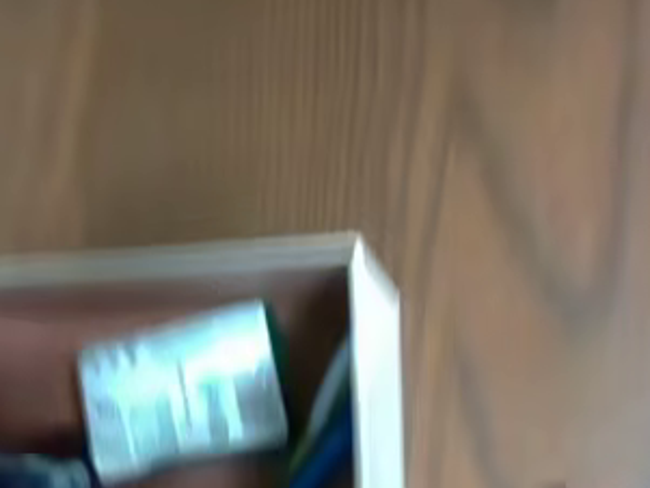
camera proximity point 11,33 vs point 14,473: point 14,473
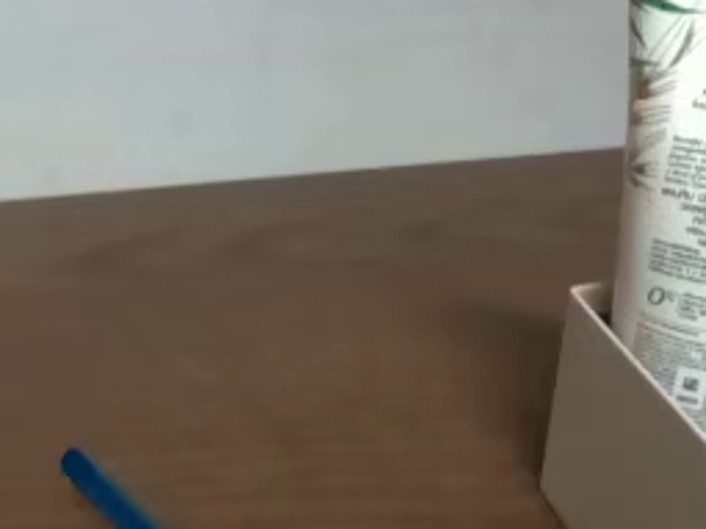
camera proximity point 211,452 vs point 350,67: point 211,452
